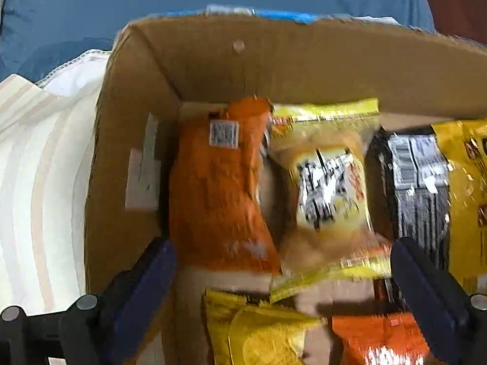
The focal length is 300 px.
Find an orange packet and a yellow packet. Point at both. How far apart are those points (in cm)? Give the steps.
Orange packet: pixel (218, 226), depth ≈ 16.6 cm
Yellow packet: pixel (256, 342), depth ≈ 15.7 cm
Difference across the image ≈ 7.5 cm
Depth difference = 16.6 − 15.7 = 0.9 cm
Straight-line distance = √(difference across the image² + depth difference²) = √(7.5² + 0.9²) = 7.6 cm
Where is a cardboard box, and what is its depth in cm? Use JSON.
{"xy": [166, 63], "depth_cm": 14.6}
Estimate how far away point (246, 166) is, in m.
0.165
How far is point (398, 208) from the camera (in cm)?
19.0
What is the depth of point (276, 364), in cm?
16.2
